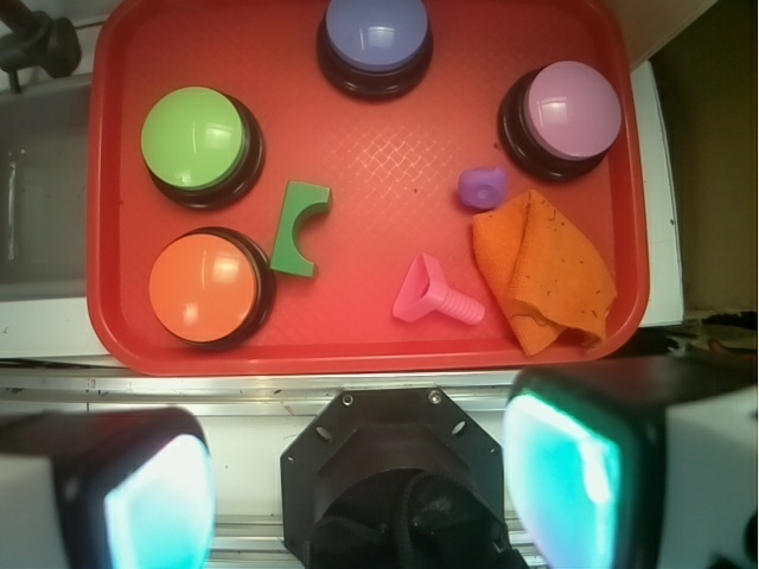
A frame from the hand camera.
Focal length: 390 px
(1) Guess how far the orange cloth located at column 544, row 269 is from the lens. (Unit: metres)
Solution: 0.254 m
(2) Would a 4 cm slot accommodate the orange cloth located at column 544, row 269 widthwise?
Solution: No
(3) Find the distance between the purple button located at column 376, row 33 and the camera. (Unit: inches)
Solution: 10.2 in
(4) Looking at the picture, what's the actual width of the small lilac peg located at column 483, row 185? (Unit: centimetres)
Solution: 3.2 cm
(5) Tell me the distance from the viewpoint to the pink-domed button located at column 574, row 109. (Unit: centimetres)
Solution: 25.6 cm
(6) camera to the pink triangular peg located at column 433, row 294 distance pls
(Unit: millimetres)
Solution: 243 mm
